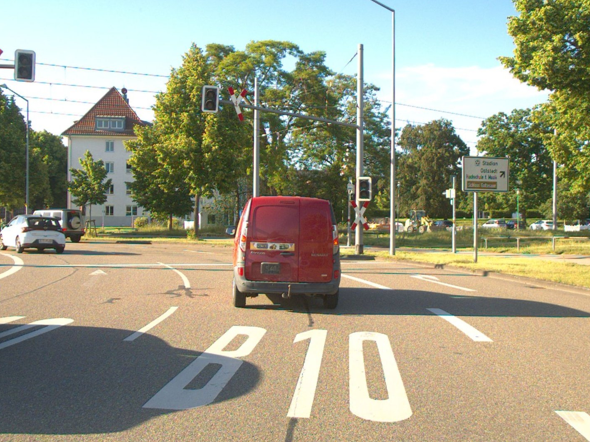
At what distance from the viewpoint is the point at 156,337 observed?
8.20m

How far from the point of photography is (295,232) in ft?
33.8

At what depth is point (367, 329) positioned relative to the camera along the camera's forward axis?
29.8 ft

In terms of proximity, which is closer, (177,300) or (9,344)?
(9,344)

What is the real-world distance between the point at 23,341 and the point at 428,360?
15.0 feet

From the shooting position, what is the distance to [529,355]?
759 centimetres

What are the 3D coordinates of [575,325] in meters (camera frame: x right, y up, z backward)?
(4.07, -1.44, -9.84)

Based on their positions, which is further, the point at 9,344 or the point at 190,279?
the point at 190,279

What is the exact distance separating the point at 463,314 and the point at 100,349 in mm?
5860

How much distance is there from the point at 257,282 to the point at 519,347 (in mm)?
3953

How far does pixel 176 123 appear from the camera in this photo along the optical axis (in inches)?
1571

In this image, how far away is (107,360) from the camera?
6.84m

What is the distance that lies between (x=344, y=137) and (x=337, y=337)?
156ft

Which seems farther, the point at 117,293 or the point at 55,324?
the point at 117,293

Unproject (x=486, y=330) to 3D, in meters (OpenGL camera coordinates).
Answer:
(2.61, -1.43, -9.20)

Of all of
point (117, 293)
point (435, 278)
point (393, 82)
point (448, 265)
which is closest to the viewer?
point (117, 293)

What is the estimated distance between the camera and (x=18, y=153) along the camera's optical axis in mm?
49705

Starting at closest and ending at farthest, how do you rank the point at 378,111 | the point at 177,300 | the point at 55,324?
the point at 55,324
the point at 177,300
the point at 378,111

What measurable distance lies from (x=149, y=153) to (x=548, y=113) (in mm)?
28597

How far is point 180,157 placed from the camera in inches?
1548

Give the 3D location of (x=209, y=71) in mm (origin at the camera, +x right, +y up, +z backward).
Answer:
(-6095, 10192, -47803)

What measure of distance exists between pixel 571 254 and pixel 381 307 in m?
18.2

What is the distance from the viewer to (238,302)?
1051 centimetres
